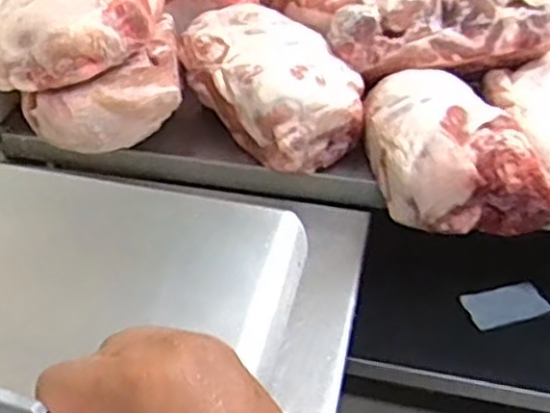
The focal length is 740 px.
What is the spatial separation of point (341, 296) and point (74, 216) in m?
0.524

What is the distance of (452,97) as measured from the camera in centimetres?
102.4

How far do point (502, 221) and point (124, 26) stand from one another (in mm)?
561

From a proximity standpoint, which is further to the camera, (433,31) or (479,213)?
(433,31)

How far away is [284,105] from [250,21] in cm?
22.6

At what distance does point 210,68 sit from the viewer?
111.0 centimetres

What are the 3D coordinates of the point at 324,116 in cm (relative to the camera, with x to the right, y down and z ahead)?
(7.0, -12.7, 106.2)

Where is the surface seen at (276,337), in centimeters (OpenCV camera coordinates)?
(0.1, 7.3, 41.7)

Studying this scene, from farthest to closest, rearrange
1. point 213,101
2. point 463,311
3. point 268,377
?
point 463,311
point 213,101
point 268,377

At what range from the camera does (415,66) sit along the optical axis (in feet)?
3.786

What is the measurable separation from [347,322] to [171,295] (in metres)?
0.527

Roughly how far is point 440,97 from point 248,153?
29.4cm

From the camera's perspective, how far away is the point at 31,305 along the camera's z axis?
1.350 feet

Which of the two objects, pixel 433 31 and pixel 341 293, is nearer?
pixel 341 293

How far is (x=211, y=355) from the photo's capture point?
0.318 m

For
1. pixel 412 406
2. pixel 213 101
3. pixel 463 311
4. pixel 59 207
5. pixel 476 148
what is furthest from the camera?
pixel 412 406

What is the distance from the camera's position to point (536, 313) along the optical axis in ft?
5.145

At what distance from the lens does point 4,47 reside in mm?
961

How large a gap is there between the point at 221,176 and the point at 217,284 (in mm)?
762

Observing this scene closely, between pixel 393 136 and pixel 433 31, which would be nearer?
pixel 393 136

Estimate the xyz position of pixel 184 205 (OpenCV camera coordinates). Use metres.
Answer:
(-0.062, -0.001, 0.502)

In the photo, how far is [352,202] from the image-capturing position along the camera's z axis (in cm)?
113.8

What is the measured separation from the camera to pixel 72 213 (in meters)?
0.485
